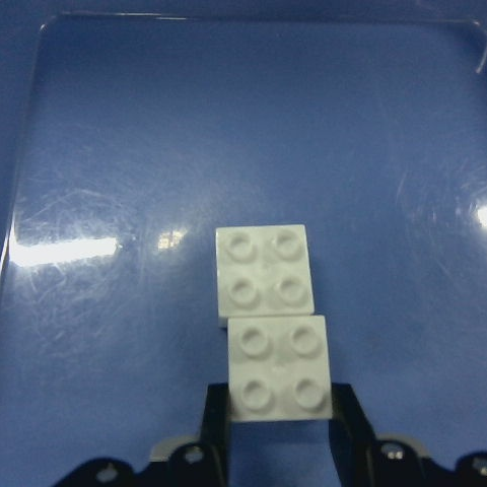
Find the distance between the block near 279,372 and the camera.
5.8 in
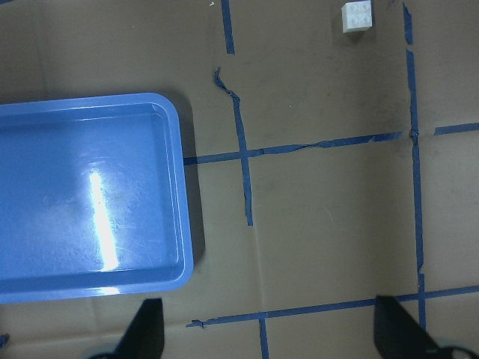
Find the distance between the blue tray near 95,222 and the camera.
19.3 in
